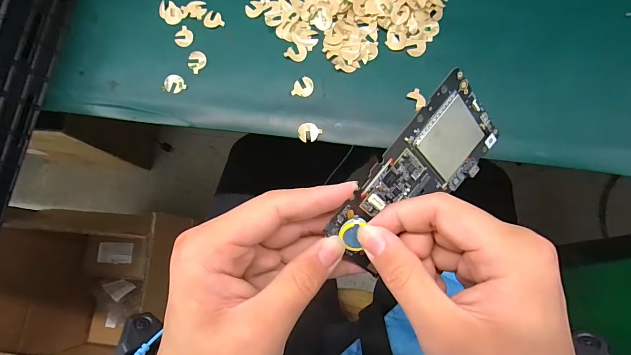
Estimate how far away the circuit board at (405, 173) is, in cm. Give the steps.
Endpoints: (484, 110), (344, 257)
Actual size ≈ 12.5 cm
Apparent size = √((484 − 344)² + (257 − 110)²) = 203 px
Focal length ≈ 340 px
Distance from the camera = focal length × actual size / apparent size = 340 × 12.5 / 203 = 20.9 cm
